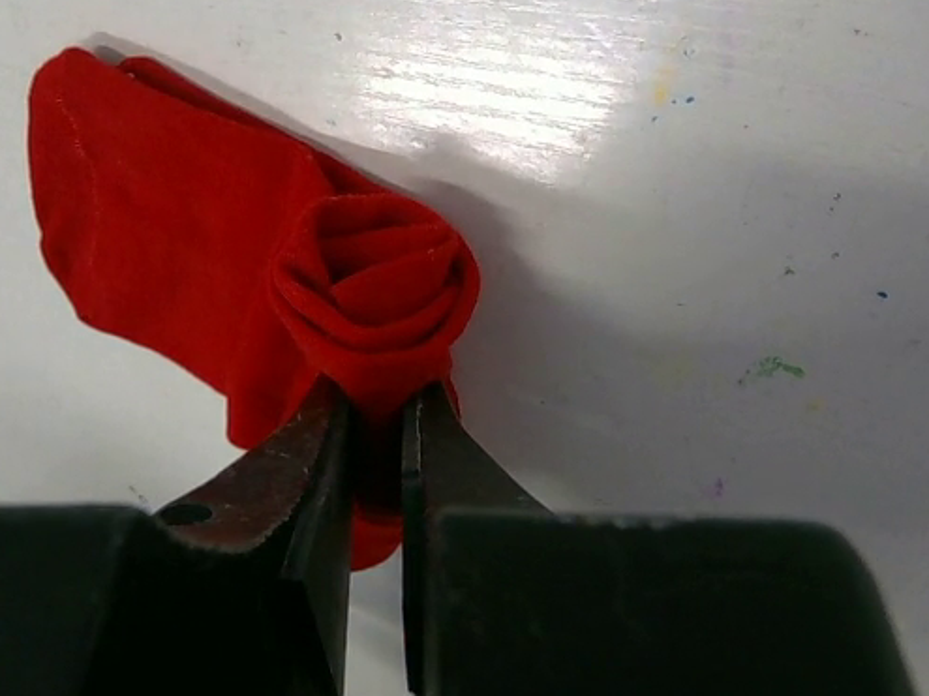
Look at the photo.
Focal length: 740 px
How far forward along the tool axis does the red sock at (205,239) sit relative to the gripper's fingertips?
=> Roughly 4 cm
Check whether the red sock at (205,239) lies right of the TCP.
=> No
